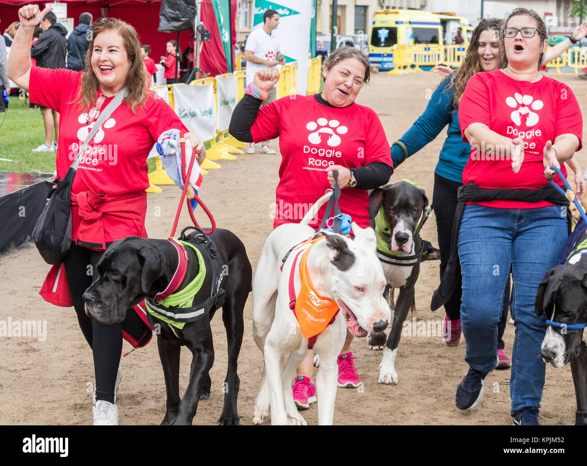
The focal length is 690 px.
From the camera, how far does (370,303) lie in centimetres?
292

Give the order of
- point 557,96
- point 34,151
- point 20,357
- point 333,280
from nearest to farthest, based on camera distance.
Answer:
point 333,280 → point 557,96 → point 20,357 → point 34,151

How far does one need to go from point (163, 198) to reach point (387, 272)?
5771 mm

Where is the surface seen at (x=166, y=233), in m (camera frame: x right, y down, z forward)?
(-1.47, 0.00, 8.02)

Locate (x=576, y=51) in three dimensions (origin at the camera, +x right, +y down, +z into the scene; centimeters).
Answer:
(1434, -917, 3509)

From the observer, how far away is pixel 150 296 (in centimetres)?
332

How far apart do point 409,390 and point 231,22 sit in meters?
14.1

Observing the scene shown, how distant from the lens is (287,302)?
331 cm

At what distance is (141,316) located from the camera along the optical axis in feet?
12.6

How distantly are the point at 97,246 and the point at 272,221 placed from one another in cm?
510

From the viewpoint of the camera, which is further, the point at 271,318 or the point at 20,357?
the point at 20,357

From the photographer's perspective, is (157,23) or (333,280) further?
(157,23)

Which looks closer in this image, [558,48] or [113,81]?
[113,81]

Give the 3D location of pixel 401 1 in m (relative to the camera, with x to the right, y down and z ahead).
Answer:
(10.31, -22.07, 66.12)

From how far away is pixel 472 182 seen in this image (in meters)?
3.80

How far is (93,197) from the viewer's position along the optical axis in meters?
3.54

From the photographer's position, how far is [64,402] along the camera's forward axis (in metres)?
4.19

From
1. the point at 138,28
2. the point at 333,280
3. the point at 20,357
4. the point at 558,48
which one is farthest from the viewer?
the point at 138,28

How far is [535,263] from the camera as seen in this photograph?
3.65 metres

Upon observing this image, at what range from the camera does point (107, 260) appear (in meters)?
3.13

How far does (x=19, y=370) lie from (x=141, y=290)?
196 centimetres

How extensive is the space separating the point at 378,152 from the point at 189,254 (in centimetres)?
129

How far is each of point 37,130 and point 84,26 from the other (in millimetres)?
2334
